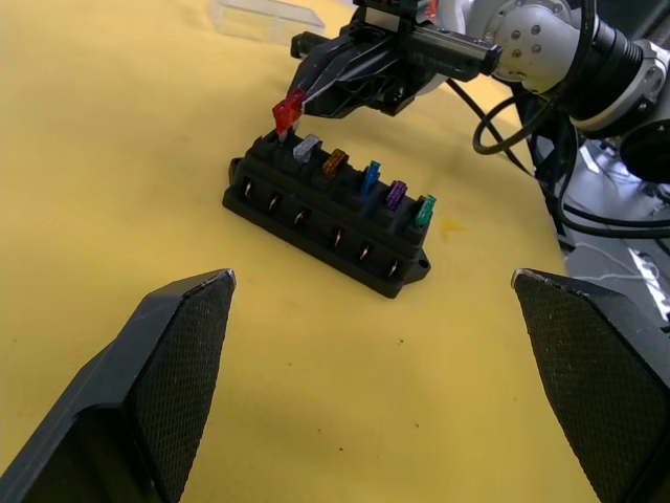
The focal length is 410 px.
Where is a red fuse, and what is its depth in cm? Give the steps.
Pixel: (285, 111)
Edges: (275, 126), (304, 91)
Apparent size = sqrt((304 - 275)**2 + (126 - 91)**2) = 45 px
Real size ~ 2.1 cm
Distance from the camera = focal length * real size / apparent size = 410 * 2.1 / 45 = 19.1 cm
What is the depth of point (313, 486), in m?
0.13
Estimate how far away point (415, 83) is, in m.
0.23
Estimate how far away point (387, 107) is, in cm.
24.4
